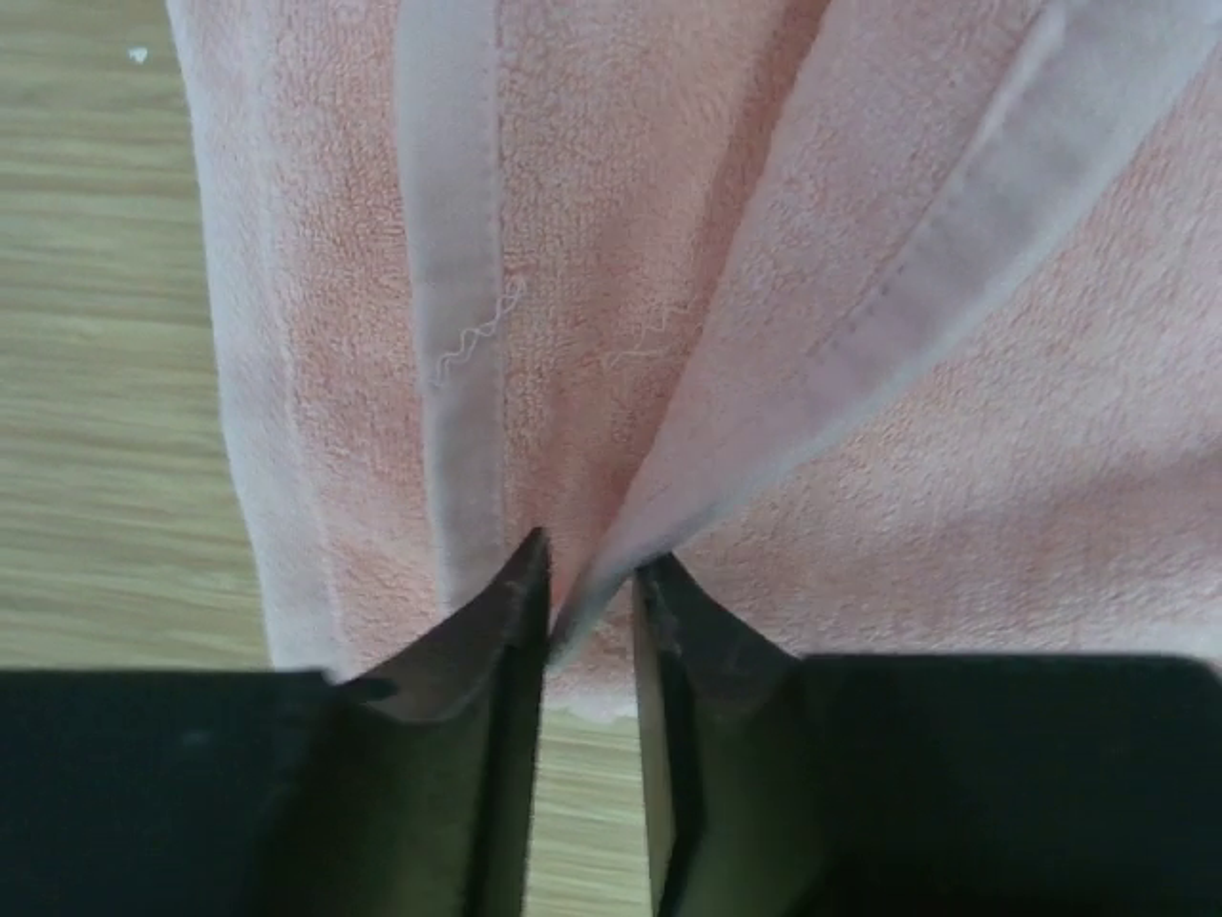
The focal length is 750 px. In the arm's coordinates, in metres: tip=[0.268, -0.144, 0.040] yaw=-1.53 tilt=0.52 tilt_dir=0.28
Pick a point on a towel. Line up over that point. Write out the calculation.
Towel: pixel (825, 300)
Going straight down, the gripper lands at: (609, 511)
Error right in the picture ≈ 0.041 m
Error up in the picture ≈ 0.048 m
Picture right, in the arm's axes = (cos(yaw), sin(yaw)) = (cos(-1.53), sin(-1.53)) = (0.041, -0.999)
Picture up, in the arm's axes = (-sin(yaw), cos(yaw)) = (0.999, 0.041)
Move = error right * picture right + error up * picture up = 0.041 * (0.041, -0.999) + 0.048 * (0.999, 0.041) = (0.050, -0.039) m
Target = tip + move = (0.268, -0.144) + (0.050, -0.039) = (0.318, -0.183) m
Distance to move = sqrt(0.050^2 + (-0.039)^2) = 0.063 m
Lined up before moving (within 0.02 m)? 0.063 >= 0.02, so no
